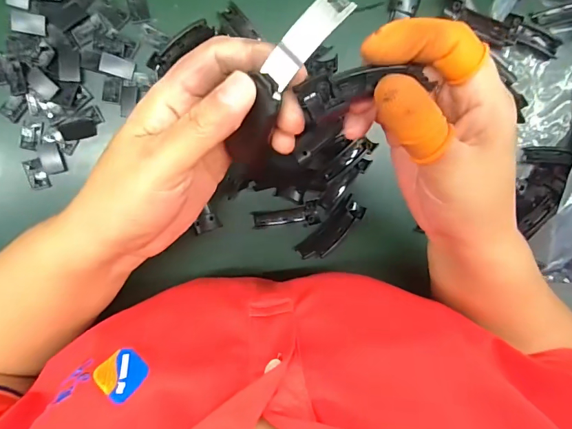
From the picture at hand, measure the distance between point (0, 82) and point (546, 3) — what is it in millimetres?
480

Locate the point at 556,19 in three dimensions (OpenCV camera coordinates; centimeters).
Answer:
(24.9, -17.9, 36.4)

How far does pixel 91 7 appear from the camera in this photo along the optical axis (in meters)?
0.325

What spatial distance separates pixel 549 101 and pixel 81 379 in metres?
0.440

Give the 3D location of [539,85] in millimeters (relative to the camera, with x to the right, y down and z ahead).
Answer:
(239, -122, 372)

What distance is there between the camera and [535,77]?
1.213 feet

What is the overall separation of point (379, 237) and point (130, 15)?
0.298m

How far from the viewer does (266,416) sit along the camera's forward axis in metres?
0.202

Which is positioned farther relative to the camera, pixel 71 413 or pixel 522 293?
pixel 522 293

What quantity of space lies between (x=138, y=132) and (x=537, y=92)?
0.369 meters

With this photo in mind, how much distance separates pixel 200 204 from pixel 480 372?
18.9cm

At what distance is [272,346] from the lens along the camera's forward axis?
0.764 feet

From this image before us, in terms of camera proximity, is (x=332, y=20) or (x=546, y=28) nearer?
(x=332, y=20)

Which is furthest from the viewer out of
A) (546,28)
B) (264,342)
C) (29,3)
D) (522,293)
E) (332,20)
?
(546,28)

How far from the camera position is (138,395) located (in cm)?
20.5

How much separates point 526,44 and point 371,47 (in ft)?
0.889

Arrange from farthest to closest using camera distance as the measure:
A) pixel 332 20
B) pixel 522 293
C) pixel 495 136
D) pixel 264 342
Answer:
pixel 522 293, pixel 264 342, pixel 495 136, pixel 332 20

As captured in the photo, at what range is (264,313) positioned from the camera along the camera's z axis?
249 mm

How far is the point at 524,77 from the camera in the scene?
370 mm

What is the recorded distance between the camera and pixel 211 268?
14.19 inches

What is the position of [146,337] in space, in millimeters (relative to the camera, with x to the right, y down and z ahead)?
(-83, 73, 234)

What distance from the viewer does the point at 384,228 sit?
39.2 cm

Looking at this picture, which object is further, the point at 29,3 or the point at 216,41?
the point at 29,3
